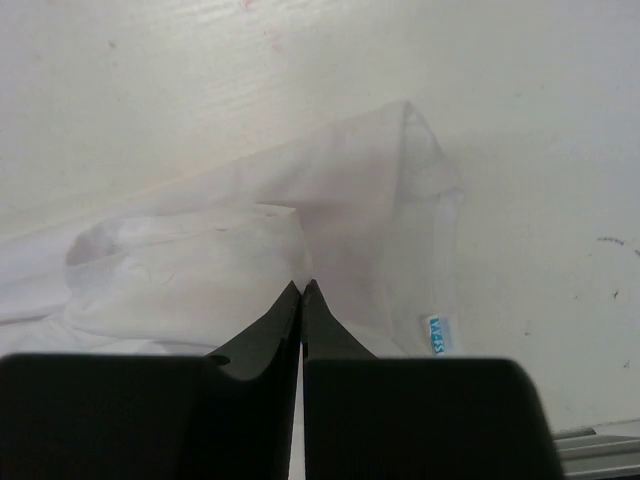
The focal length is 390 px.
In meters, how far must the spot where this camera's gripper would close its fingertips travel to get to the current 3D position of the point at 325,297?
0.071

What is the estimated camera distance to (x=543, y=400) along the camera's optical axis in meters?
0.255

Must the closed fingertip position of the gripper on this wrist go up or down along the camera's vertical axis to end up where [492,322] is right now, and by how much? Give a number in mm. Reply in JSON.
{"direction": "down", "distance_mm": 32}

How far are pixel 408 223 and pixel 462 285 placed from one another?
5.1 centimetres

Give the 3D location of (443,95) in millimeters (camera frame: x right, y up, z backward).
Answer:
(57, 70, -186)

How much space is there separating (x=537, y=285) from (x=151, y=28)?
0.240 metres

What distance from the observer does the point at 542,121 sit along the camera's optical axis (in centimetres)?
19.1

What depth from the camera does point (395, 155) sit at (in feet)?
0.637

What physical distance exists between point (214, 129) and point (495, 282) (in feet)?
0.572

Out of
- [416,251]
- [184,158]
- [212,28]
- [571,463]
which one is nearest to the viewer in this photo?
[212,28]

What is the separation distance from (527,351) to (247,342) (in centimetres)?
21.5

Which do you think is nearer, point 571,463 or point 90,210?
point 90,210

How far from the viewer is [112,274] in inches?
7.80

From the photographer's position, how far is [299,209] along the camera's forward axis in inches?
7.75

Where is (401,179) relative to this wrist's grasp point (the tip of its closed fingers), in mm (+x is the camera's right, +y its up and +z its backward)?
(46, 48, -49)

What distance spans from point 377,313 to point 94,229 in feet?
0.514

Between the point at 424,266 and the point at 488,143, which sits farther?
the point at 424,266

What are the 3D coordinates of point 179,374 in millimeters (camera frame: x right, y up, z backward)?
(-12, -11, -32)

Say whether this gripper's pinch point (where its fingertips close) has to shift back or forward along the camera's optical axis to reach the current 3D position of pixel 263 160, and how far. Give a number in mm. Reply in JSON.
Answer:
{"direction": "forward", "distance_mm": 42}

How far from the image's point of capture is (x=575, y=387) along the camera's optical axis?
0.822 feet

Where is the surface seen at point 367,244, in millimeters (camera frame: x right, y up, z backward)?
(23, -2, -208)

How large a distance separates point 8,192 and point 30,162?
0.022 m

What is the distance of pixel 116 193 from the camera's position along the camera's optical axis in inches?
7.84

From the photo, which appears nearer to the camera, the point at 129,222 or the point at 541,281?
the point at 129,222

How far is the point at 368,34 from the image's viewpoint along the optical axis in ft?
0.576

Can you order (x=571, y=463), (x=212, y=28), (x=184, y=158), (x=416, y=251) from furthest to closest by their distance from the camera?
(x=571, y=463)
(x=416, y=251)
(x=184, y=158)
(x=212, y=28)

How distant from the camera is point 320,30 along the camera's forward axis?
174 mm
